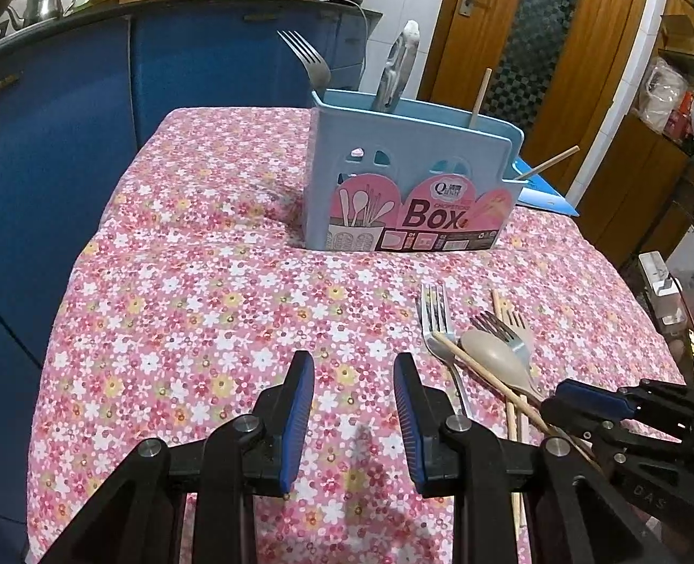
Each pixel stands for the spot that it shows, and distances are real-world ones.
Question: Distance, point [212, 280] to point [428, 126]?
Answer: roughly 0.180m

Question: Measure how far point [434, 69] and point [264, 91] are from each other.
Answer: I get 0.830m.

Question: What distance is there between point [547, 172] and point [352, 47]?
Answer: I'd say 1.077m.

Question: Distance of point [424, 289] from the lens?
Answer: Its depth is about 0.243m.

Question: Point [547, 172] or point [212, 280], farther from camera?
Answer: That's point [547, 172].

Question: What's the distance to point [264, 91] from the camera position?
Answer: I'd estimate 0.777m.

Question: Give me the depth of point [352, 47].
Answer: The camera is 1.131m from point [352, 47].

